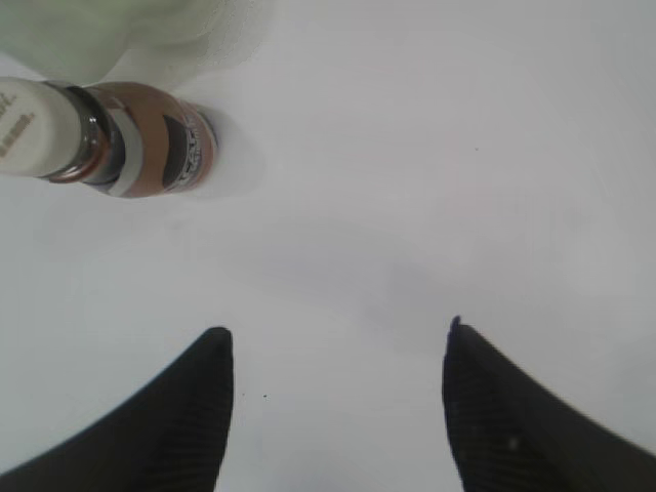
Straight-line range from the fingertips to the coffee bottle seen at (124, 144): 14.3 centimeters.
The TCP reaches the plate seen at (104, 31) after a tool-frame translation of 14.1 centimeters to the left, 7.4 centimeters up and 23.4 centimeters forward.
